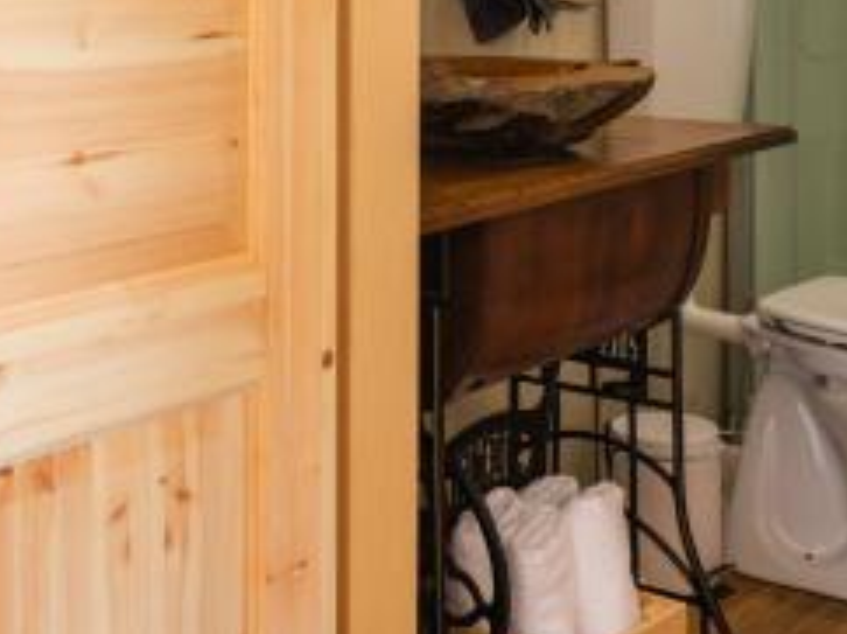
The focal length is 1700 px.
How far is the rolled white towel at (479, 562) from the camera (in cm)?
218.9
